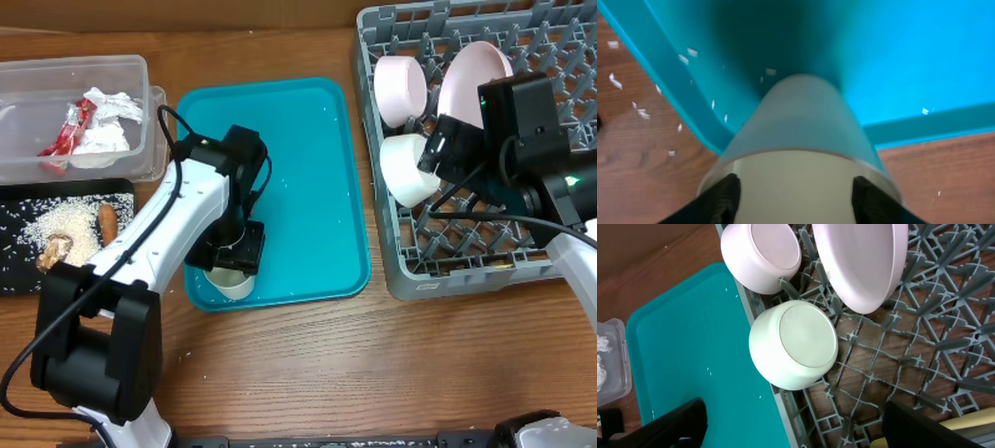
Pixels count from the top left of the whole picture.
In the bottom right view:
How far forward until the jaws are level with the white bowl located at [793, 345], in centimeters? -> Looks like 12.8 centimeters.
